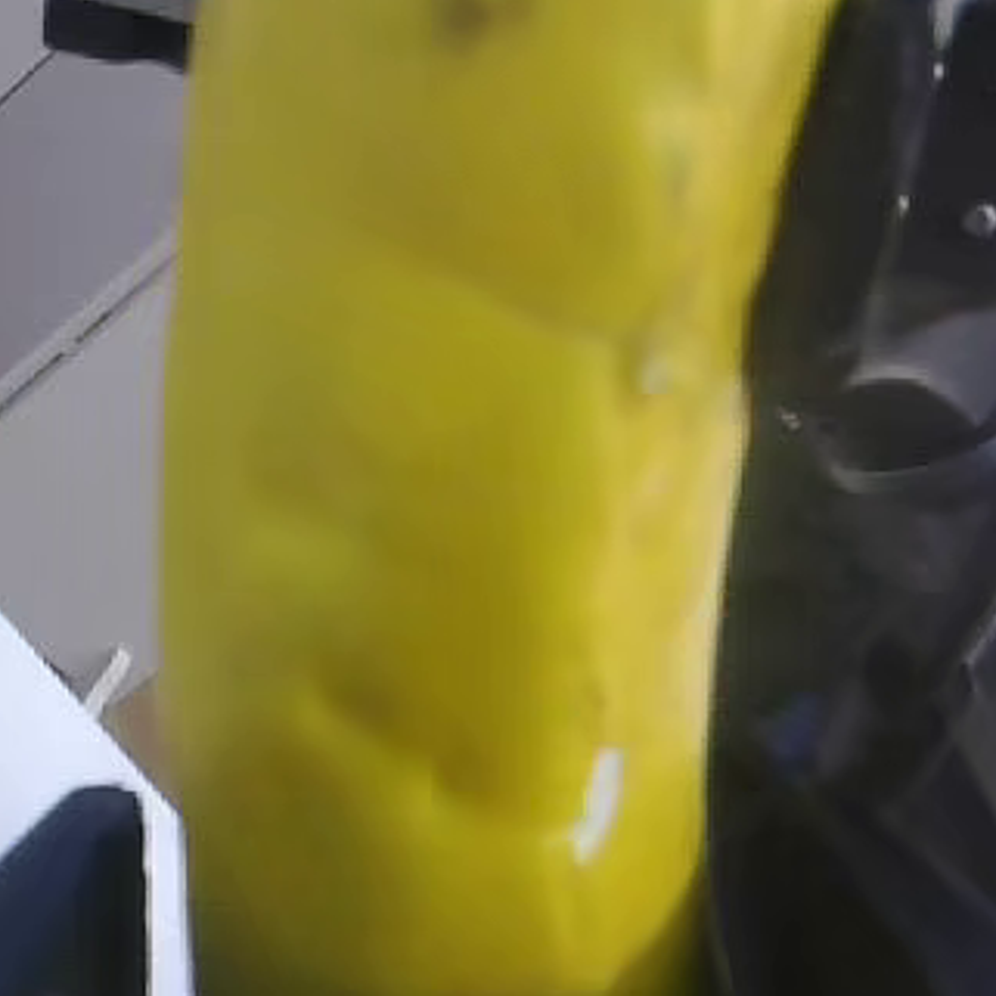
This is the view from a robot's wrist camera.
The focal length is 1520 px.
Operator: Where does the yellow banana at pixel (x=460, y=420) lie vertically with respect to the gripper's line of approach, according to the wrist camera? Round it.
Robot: 5 cm up.
